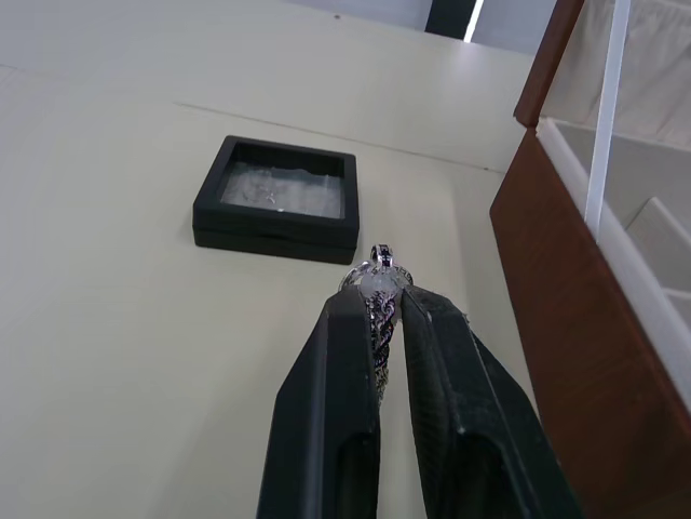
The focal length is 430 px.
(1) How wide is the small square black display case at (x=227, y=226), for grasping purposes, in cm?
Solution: 7 centimeters
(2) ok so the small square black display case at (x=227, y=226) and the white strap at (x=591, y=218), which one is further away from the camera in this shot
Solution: the small square black display case
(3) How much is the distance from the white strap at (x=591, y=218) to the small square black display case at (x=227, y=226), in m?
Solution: 0.13 meters
